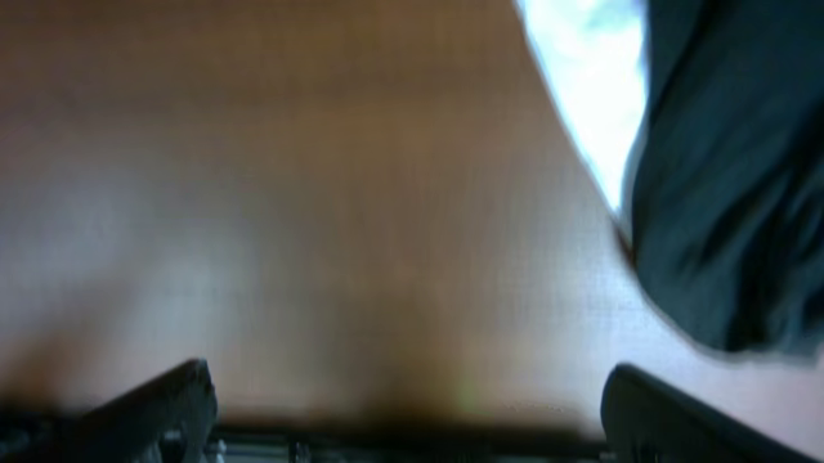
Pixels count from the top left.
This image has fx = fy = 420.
- gripper tip distance to the dark cloth near (x=728, y=193): 20.2 centimeters.
